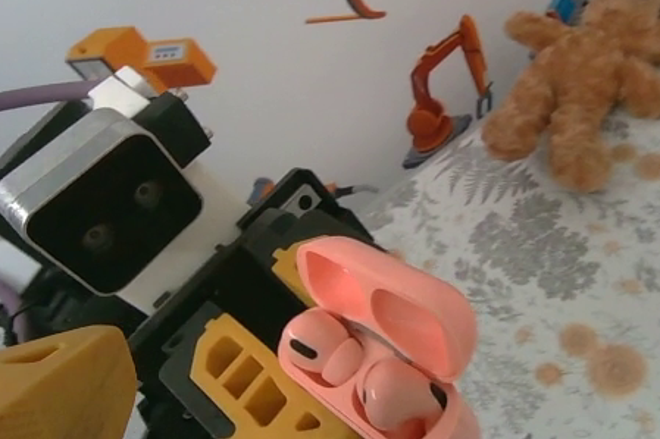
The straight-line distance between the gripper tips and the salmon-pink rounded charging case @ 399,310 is 5 cm.
